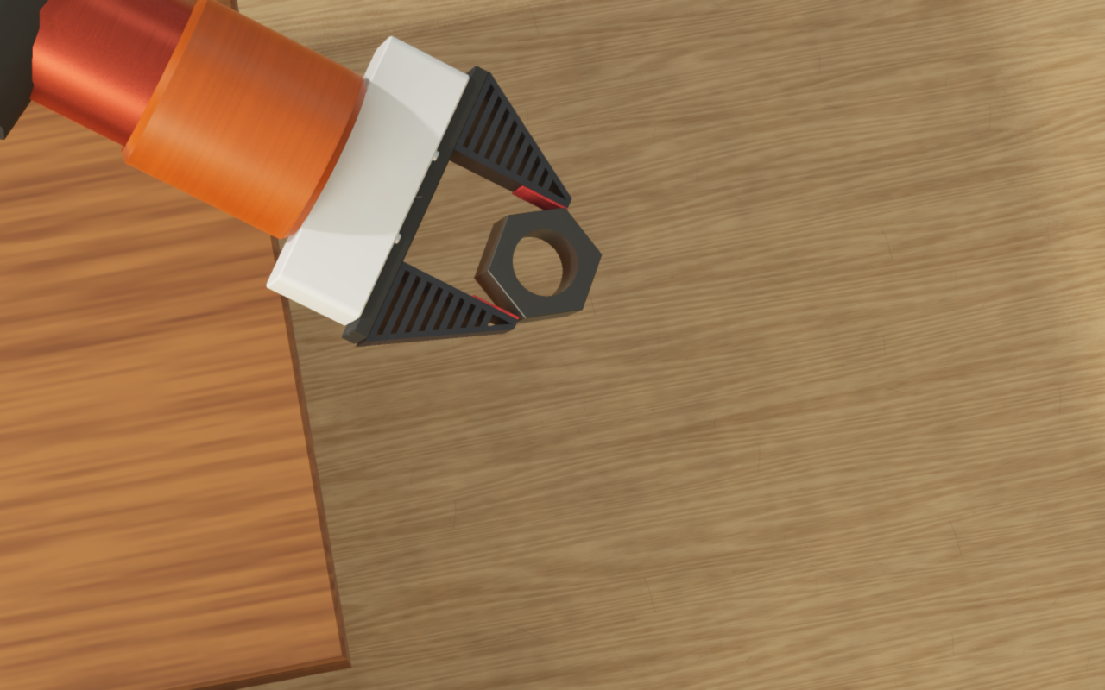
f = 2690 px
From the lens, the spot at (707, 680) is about 6 ft away.
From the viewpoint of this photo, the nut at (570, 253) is 3 ft away.
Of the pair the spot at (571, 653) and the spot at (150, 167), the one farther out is the spot at (571, 653).
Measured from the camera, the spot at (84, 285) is 4 ft away.
